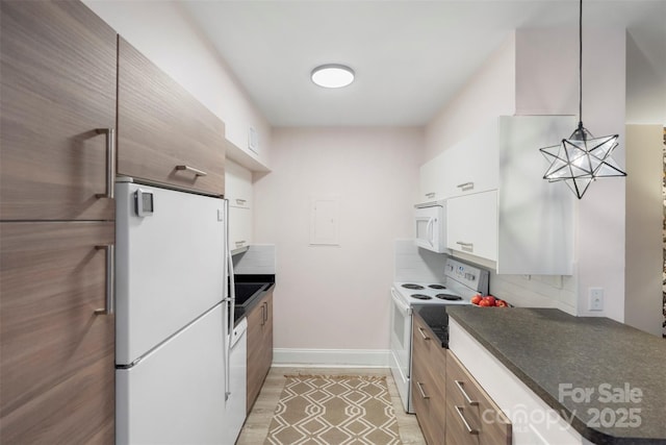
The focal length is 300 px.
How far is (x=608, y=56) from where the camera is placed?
1.59 m

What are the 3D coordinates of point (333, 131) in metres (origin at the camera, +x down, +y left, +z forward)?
(-0.98, -0.01, 3.25)

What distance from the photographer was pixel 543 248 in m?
1.52

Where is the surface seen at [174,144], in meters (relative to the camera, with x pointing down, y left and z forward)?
(-0.31, 0.63, 1.19)

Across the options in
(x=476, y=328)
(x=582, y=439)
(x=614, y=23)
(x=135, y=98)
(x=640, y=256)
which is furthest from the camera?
(x=640, y=256)

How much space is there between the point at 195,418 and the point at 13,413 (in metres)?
0.87

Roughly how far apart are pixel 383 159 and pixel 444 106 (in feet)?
2.74

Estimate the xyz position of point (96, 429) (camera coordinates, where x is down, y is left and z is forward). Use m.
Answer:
(0.57, 0.65, 0.82)

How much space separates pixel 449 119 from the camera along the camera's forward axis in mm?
2523

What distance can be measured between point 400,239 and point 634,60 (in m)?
2.14

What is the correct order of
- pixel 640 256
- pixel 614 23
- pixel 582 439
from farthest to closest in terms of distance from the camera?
pixel 640 256 > pixel 614 23 > pixel 582 439

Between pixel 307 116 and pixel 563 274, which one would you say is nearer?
pixel 563 274

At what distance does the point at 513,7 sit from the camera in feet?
4.69

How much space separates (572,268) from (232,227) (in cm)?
235

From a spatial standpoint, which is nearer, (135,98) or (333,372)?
(135,98)

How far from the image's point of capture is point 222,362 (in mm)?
1637

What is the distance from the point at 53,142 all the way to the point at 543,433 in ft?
4.91

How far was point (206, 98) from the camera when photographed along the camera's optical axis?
1.63 m

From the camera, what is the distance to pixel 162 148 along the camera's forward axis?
111cm

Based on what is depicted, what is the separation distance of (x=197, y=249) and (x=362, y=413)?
1.97 m

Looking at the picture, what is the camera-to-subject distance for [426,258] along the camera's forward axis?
3.21m

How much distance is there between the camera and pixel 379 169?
128 inches

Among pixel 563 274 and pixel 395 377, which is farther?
pixel 395 377
